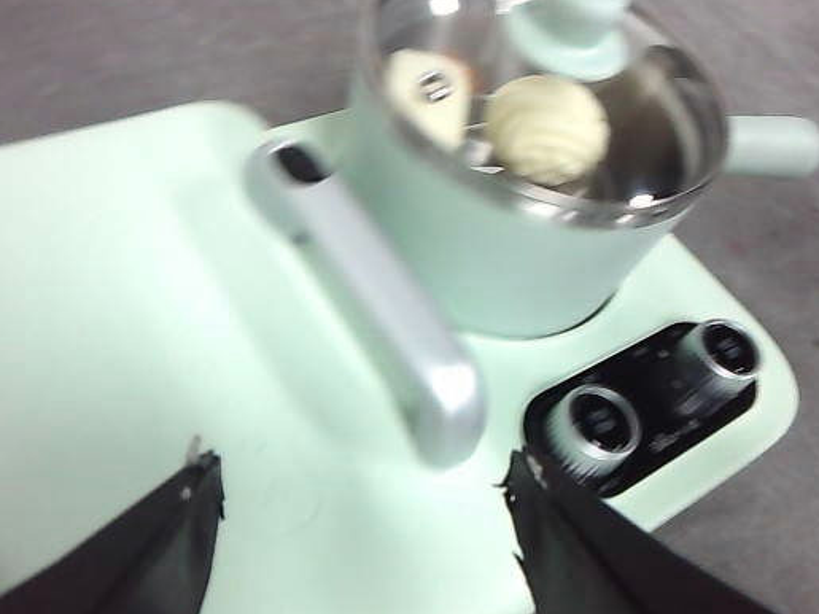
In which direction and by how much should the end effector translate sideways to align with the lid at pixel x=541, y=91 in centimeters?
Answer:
7.9 cm right
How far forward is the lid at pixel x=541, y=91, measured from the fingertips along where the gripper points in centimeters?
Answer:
24.4 cm
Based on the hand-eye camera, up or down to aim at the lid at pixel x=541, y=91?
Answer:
Up
